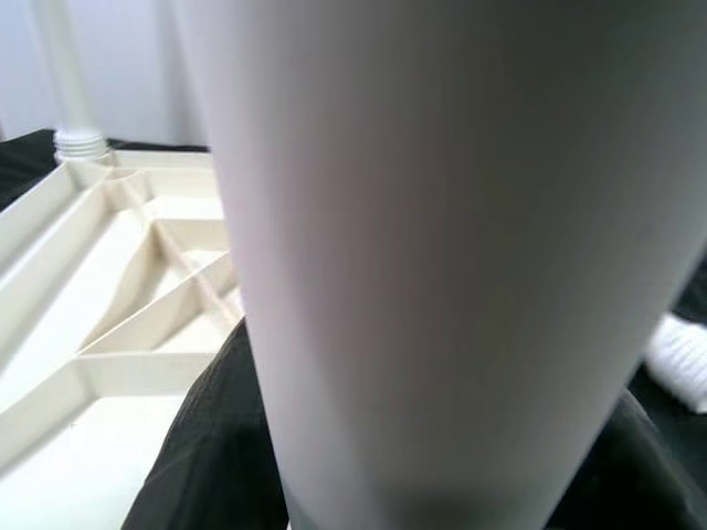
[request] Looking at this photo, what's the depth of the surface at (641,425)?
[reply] 64 mm
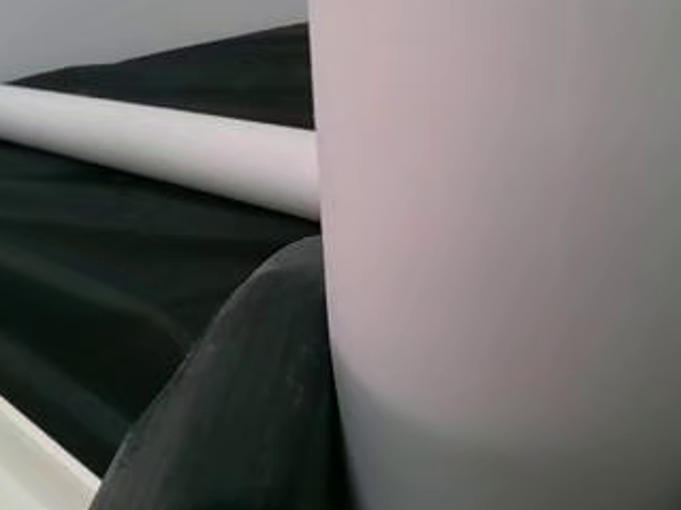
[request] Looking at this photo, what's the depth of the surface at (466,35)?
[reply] 52 mm
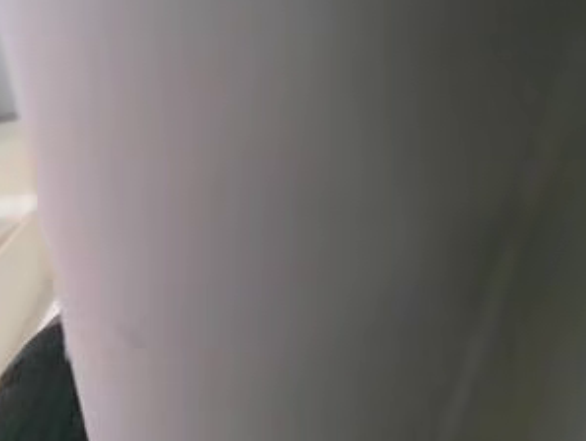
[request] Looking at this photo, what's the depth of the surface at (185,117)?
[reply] 46 mm
